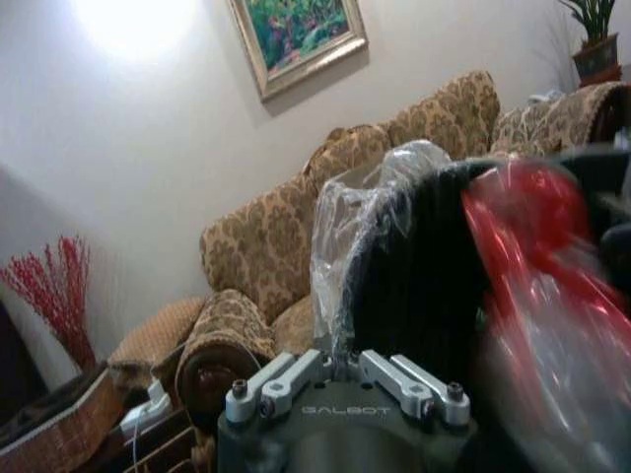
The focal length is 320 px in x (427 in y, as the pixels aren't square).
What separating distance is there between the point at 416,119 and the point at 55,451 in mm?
2196

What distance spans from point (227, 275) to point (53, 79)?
1.340 metres

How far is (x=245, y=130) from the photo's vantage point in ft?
6.952

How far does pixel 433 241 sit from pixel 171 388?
146.9 cm

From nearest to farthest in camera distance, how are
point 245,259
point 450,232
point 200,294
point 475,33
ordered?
point 450,232 → point 245,259 → point 200,294 → point 475,33

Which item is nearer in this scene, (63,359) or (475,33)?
(63,359)

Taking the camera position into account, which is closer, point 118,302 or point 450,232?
point 450,232

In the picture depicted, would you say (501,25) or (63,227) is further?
(501,25)

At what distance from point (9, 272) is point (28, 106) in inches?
28.72

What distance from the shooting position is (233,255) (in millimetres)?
1854

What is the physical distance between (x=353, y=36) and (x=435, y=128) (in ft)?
2.458

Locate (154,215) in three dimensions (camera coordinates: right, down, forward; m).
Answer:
(-1.054, -0.111, 2.046)

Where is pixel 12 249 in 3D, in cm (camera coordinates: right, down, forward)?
(-182.5, 5.2, 190.1)

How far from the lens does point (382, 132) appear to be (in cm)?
203.3

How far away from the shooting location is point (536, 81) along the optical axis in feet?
8.249

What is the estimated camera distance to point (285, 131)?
85.51 inches

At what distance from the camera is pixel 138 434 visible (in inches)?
52.90

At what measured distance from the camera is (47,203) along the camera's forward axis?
1.919 metres

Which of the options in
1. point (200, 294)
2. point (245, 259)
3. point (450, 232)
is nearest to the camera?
point (450, 232)

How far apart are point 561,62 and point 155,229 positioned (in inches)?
125.49

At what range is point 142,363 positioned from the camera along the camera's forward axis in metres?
1.559

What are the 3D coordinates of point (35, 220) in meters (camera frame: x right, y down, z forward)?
(-1.698, -0.081, 1.914)

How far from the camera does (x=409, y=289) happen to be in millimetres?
251
